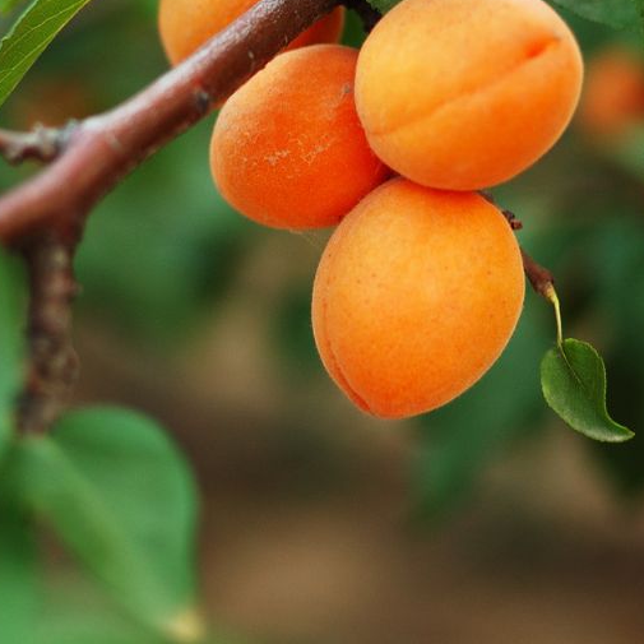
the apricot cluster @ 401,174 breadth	7.0 cm
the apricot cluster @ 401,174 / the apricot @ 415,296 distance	3.2 cm
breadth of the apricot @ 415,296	4.1 cm
